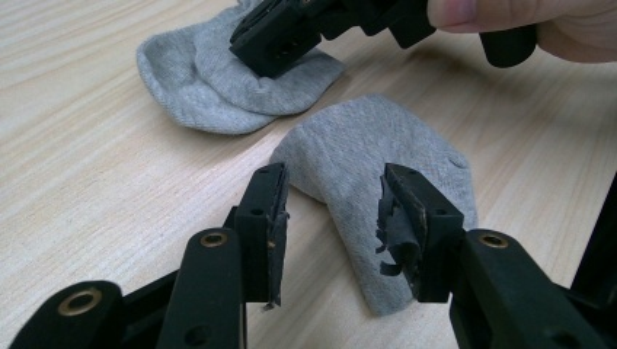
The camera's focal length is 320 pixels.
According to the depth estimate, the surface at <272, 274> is seventy-five millimetres from the camera.
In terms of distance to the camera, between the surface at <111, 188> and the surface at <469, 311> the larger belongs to the surface at <111, 188>.
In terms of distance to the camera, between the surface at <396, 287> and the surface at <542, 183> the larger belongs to the surface at <542, 183>.
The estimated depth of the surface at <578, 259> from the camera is one hundred forty-three millimetres.
